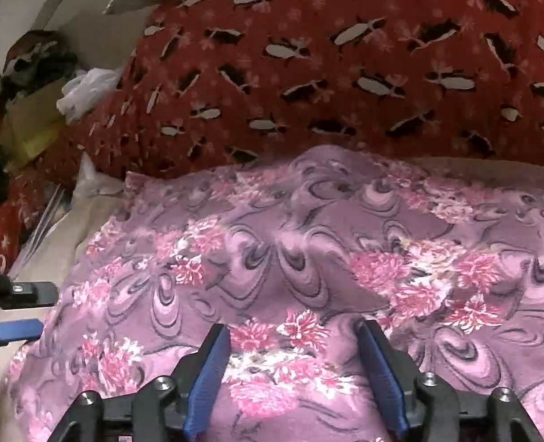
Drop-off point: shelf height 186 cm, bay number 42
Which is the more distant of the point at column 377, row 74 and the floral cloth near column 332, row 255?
point at column 377, row 74
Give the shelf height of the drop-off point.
186 cm
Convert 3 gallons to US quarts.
12 quarts
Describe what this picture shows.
A purple fabric with pink flowers and swirls lies in front of a dark red patterned fabric, with black and blue gripper fingers at the bottom edge.
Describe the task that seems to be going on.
A gripper seems to be reaching down to grasp or handle a piece of fabric.
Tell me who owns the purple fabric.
Can't tell from the photo.
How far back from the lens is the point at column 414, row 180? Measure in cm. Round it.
17
